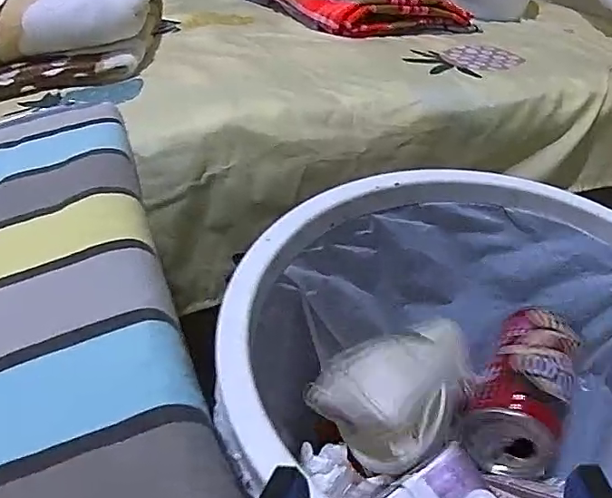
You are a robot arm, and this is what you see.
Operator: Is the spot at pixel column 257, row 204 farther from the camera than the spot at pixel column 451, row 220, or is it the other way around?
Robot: the spot at pixel column 257, row 204
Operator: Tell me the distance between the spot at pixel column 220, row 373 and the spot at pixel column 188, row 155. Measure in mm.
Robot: 372 mm
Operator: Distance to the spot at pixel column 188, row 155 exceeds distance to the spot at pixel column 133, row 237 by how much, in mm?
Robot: 261 mm
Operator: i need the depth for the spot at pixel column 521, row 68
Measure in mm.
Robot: 718 mm
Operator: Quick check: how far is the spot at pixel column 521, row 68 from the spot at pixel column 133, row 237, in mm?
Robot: 641 mm
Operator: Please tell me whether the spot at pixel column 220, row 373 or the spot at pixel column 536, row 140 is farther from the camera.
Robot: the spot at pixel column 536, row 140
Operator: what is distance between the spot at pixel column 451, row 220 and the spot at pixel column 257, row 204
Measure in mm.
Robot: 297 mm
